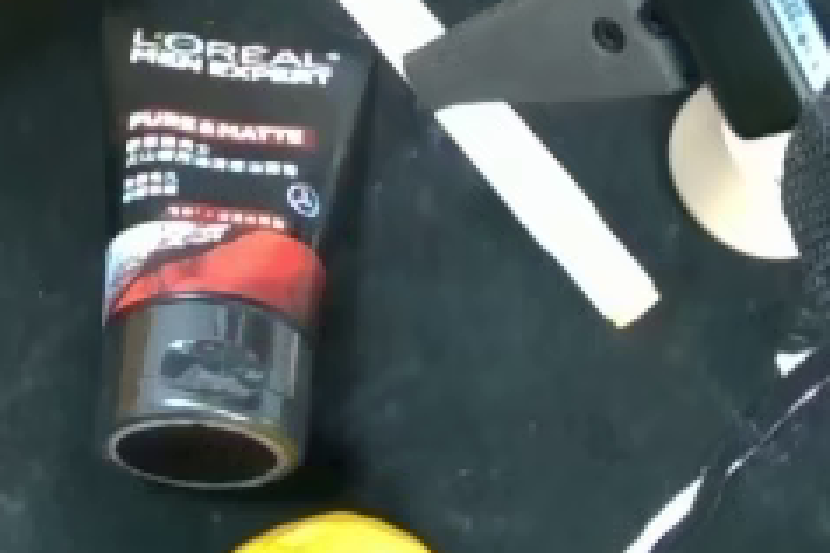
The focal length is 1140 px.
Query: Please work out how wide the tube at (232,106) is. I need it in millimeters.
Result: ~50 millimeters
